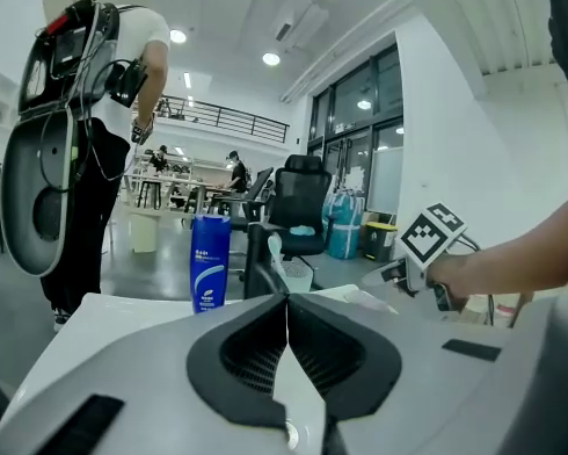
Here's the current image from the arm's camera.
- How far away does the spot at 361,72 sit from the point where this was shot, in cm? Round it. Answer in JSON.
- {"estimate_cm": 319}
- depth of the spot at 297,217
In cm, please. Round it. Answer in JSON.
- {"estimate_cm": 146}
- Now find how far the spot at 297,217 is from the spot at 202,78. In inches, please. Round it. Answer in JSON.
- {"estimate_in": 232}
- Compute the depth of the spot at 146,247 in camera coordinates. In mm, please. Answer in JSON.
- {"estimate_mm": 1454}
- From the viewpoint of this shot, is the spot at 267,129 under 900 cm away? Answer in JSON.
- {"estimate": true}
